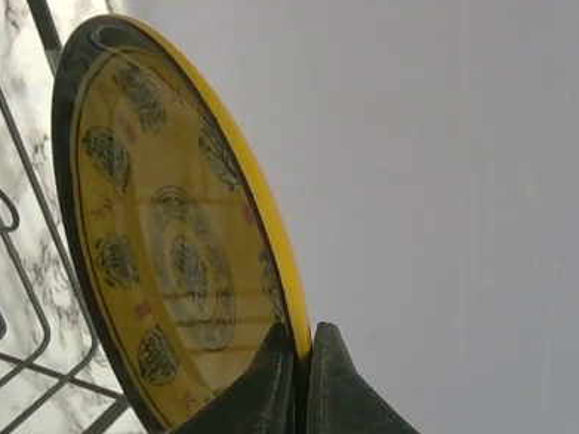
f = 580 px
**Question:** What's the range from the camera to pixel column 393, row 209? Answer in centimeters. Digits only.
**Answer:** 40

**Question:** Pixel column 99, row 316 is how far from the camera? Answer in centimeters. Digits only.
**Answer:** 23

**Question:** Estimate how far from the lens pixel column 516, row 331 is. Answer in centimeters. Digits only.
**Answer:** 38

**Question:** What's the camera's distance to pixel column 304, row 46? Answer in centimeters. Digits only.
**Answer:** 38

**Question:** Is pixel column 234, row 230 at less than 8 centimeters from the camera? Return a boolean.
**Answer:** False

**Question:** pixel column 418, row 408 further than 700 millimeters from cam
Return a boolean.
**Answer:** False

